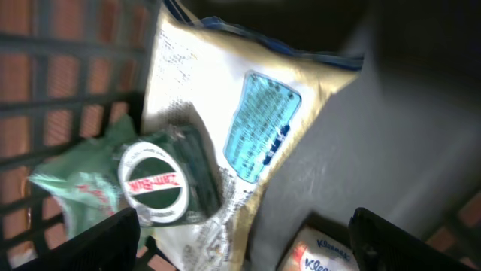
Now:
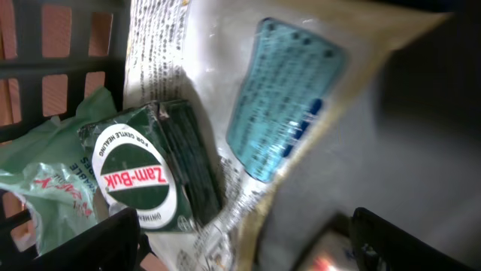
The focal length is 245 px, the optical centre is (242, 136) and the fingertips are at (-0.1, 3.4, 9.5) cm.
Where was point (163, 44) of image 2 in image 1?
[178, 85]
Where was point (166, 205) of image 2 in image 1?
[179, 203]
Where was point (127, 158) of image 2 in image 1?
[148, 168]
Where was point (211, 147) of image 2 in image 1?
[212, 159]
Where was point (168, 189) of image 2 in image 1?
[181, 190]
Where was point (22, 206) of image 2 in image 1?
[59, 209]
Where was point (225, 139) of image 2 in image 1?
[222, 153]
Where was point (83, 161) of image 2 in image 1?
[113, 171]
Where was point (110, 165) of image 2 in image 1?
[134, 174]
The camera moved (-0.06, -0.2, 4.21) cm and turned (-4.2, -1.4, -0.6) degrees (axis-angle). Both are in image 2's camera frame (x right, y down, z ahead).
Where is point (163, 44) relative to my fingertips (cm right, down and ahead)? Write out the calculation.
In image 1: (178, 85)
Lens distortion: small
Corrected for the turn = (178, 85) rotated by (4.2, 1.4, 0.6) degrees = (184, 66)
Parallax in y = 66 − 44 = 22 px
Pixels from centre = 66 − 136 = -70 px
Depth = (focal length × move down − pixels from centre × move ahead) ÷ parallax = (245 × (-0.2) − (-70) × 4.21) ÷ 22 = (-49 − (-294.7)) ÷ 22 = 245.7 ÷ 22 = 11.2 cm
Right of the camera = (x − centre x) × depth ÷ focal length = (163 − 242) × 11.2 ÷ 245 = -3.6 cm
Down from the camera = (y − centre y) × depth ÷ focal length = (44 − 136) × 11.2 ÷ 245 = -4.2 cm
Offset = (right, down, depth) − fingertips = (-3.6, -4.2, 11.2) − (-0.1, 3.4, 9.5) = (-3.5, -7.6, 1.7) cm
Between the fingers? no
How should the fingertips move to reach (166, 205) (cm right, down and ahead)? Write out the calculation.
In image 1: (179, 203)
Lens distortion: small
Corrected for the turn = (179, 203) rotated by (4.2, 1.4, 0.6) degrees = (186, 183)
Parallax in y = 183 − 205 = -22 px
Pixels from centre = 183 − 136 = 47 px
Depth = (focal length × move down − pixels from centre × move ahead) ÷ parallax = (245 × (-0.2) − 47 × 4.21) ÷ (-22) = (-49 − 197.87) ÷ (-22) = -246.87 ÷ (-22) = 11.2 cm
Right of the camera = (x − centre x) × depth ÷ focal length = (166 − 242) × 11.2 ÷ 245 = -3.5 cm
Down from the camera = (y − centre y) × depth ÷ focal length = (205 − 136) × 11.2 ÷ 245 = 3.2 cm
Offset = (right, down, depth) − fingertips = (-3.5, 3.2, 11.2) − (-0.1, 3.4, 9.5) = (-3.4, -0.2, 1.7) cm
Between the fingers? no
